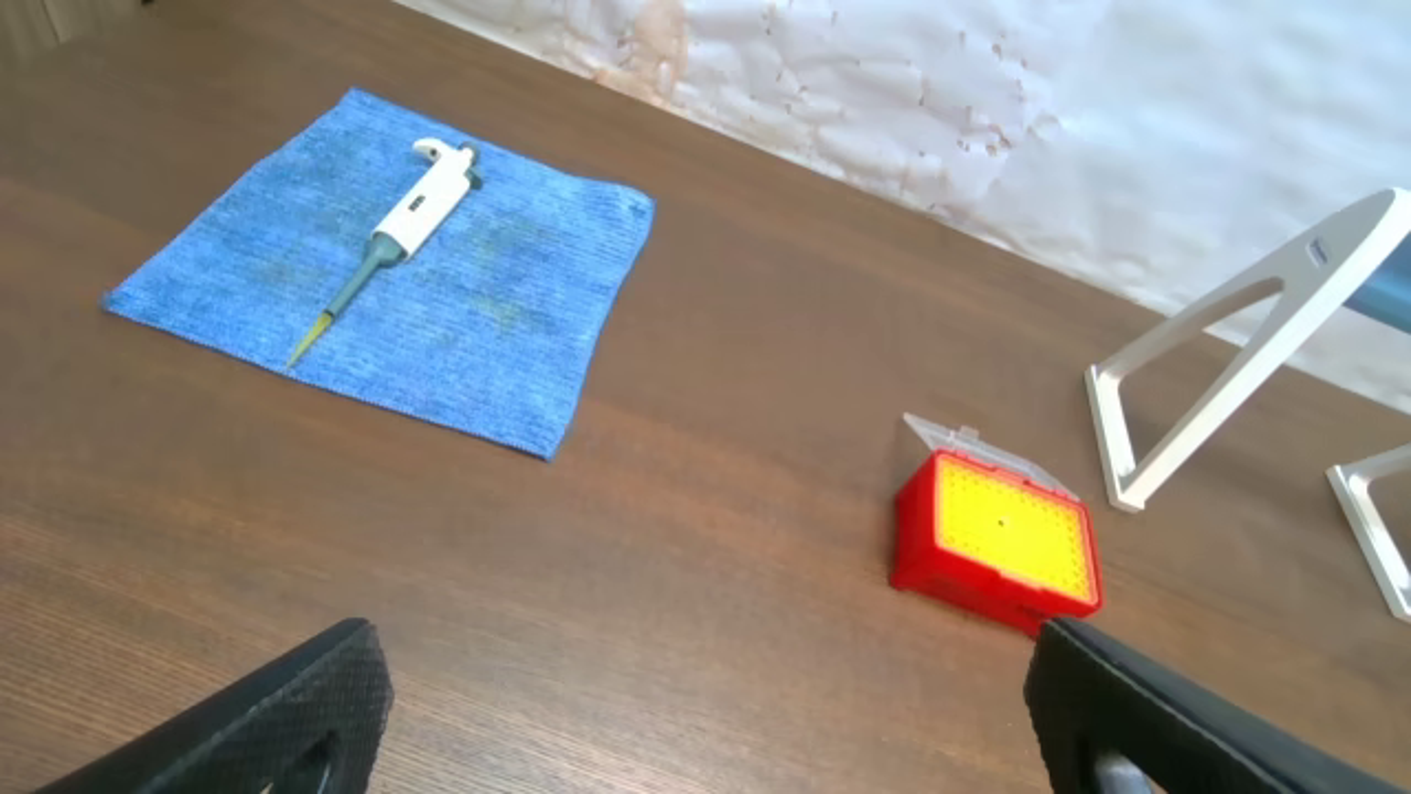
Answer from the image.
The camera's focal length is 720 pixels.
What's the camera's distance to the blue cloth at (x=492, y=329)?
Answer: About 52.0 cm from the camera.
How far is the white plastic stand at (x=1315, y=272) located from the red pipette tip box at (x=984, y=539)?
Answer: ~30.1 cm
